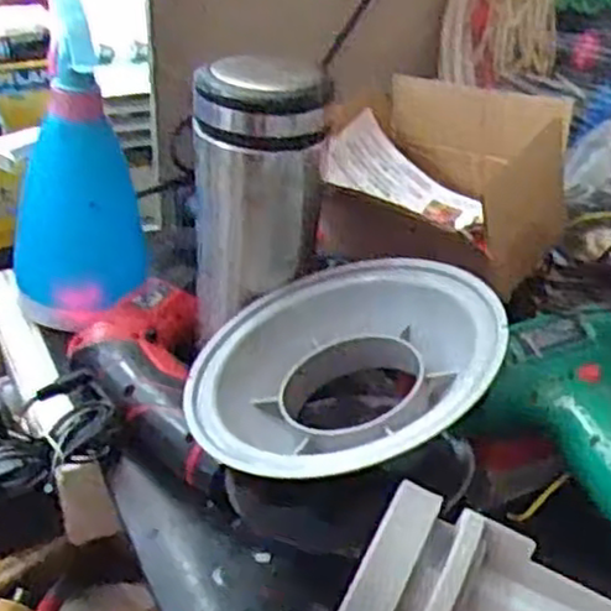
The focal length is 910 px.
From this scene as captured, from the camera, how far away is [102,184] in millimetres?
566

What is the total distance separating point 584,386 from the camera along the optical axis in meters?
0.458

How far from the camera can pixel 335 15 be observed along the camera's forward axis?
0.687 metres

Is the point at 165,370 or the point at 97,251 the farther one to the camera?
the point at 97,251

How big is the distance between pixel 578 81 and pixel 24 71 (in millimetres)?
417

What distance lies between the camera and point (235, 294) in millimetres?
515

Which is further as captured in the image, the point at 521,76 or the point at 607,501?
the point at 521,76

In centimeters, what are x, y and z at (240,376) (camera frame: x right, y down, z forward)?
(-3.3, 3.6, 45.8)

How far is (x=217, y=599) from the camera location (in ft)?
1.428

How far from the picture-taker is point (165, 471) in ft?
1.585

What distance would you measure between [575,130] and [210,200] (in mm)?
324

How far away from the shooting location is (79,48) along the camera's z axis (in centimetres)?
51.9

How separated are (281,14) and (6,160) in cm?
21.7

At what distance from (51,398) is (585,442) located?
0.952 ft

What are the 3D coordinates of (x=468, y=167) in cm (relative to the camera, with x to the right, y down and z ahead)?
(10.5, -8.9, 58.7)

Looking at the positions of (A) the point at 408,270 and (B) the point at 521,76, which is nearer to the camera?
(A) the point at 408,270

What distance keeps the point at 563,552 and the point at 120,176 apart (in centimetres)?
34.5

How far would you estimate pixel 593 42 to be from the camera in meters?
0.660

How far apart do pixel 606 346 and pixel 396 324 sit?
11.5 centimetres

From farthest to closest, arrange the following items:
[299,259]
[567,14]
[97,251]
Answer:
[567,14] > [97,251] > [299,259]

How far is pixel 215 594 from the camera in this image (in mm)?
437

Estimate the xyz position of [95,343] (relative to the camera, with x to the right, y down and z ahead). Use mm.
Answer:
(-122, 22, 531)

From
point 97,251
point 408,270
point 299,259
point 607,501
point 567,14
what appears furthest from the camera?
point 567,14
